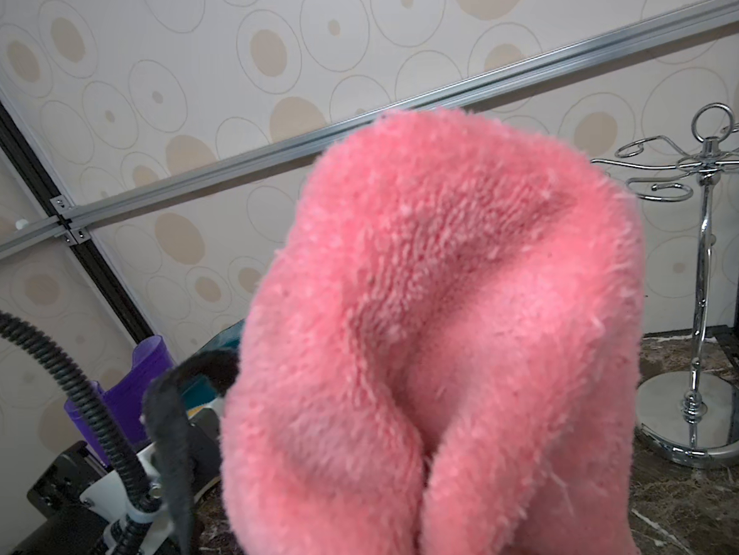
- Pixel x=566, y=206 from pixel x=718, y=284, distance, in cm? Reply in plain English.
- The distance from pixel x=566, y=206 to pixel x=718, y=284 is 76.0 cm.
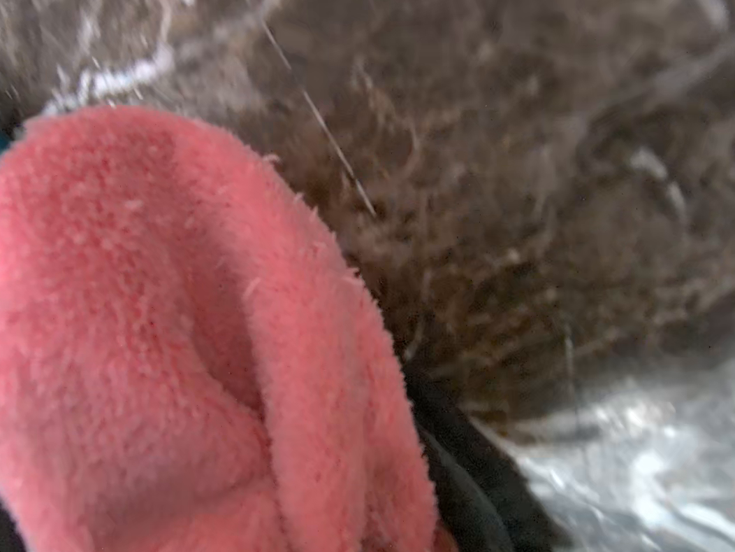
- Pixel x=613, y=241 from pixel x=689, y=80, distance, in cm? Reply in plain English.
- The distance from pixel x=613, y=241 to pixel x=689, y=80 is 2.6 cm.
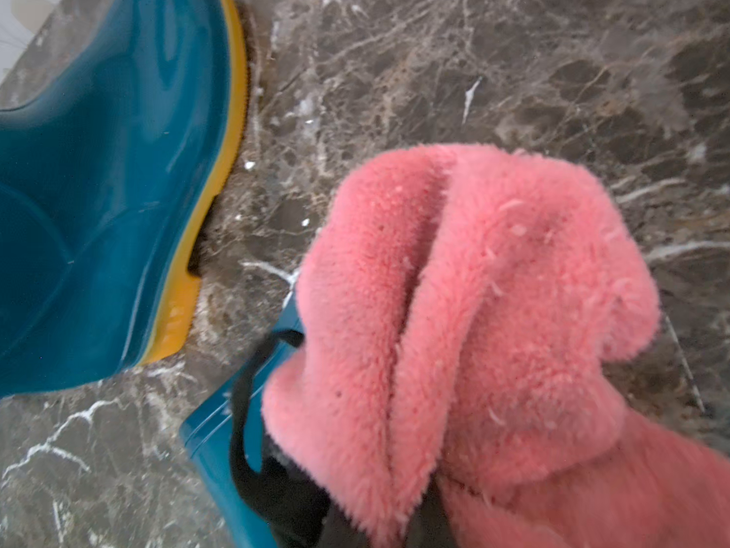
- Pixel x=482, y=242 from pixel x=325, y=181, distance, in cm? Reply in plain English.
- The distance from pixel x=482, y=242 to pixel x=325, y=181 is 12.3 cm.
